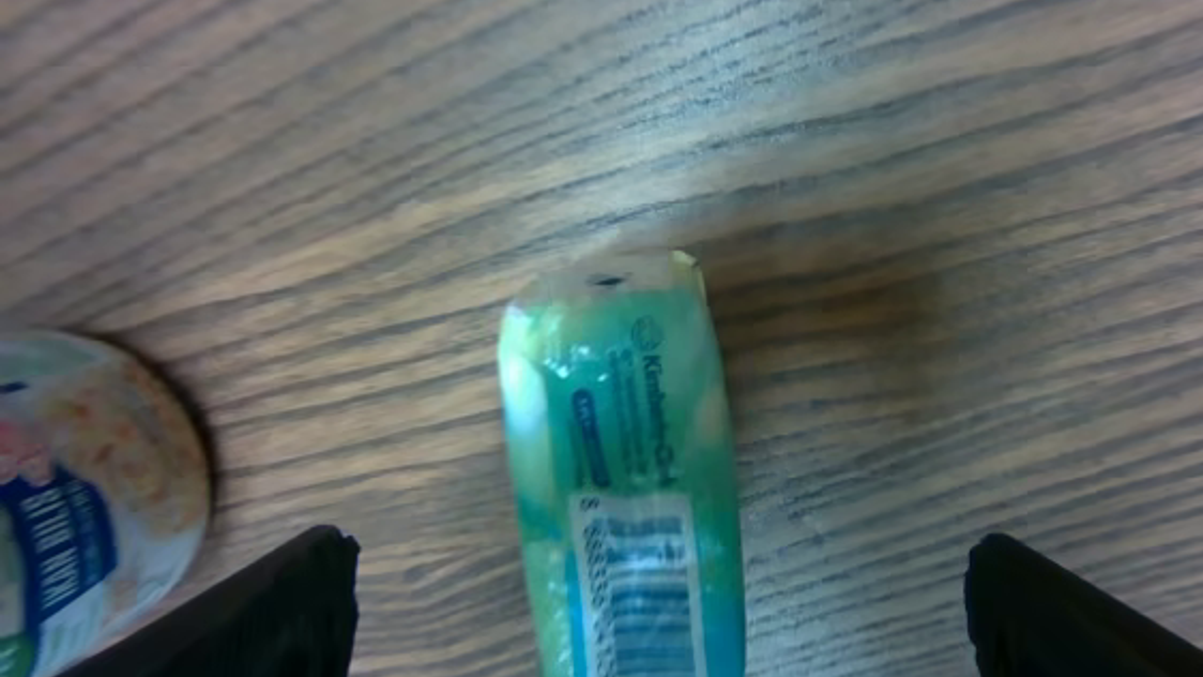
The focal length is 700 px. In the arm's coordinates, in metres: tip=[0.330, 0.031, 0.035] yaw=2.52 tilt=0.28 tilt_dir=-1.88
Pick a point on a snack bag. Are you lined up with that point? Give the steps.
Snack bag: pixel (611, 369)
Going straight down, the gripper lands at: (677, 566)
Offset right in the picture ≈ -0.007 m
Offset up in the picture ≈ 0.029 m
Picture right, in the arm's axes = (cos(yaw), sin(yaw)) = (cos(2.52), sin(2.52)) = (-0.813, 0.582)
Picture up, in the arm's axes = (-sin(yaw), cos(yaw)) = (-0.582, -0.813)
Move = offset right × picture right + offset up × picture up = -0.007 × (-0.813, 0.582) + 0.029 × (-0.582, -0.813) = (-0.011, -0.028) m
Goal = tip + move = (0.330, 0.031) + (-0.011, -0.028) = (0.319, 0.003) m
Length of the move = √((-0.011)² + (-0.028)²) = 0.030 m
Lined up (within 0.02 m)? 0.030 ≥ 0.02, so no
